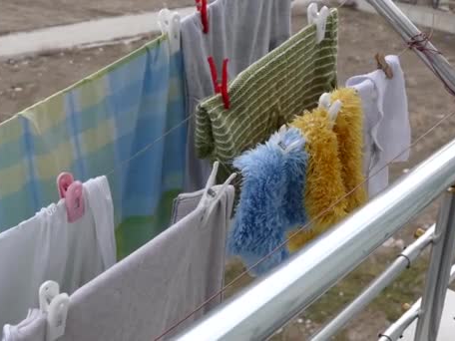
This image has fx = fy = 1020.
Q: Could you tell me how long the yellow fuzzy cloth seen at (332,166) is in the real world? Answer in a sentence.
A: From one end to the other, the yellow fuzzy cloth seen at (332,166) is roughly 23 cm.
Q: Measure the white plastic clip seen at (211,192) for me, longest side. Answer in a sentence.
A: From one end to the other, the white plastic clip seen at (211,192) is roughly 8 cm.
